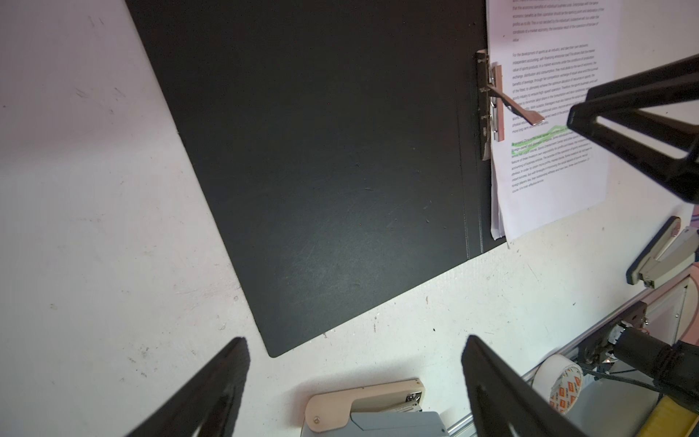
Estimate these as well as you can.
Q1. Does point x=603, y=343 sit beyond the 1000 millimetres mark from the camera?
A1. No.

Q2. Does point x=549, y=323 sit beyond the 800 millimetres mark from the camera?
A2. No.

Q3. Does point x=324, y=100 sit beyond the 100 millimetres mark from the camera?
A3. Yes.

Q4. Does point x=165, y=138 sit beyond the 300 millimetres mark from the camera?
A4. No.

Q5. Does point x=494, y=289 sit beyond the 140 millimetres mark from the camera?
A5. Yes.

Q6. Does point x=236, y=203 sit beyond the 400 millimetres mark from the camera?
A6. No.

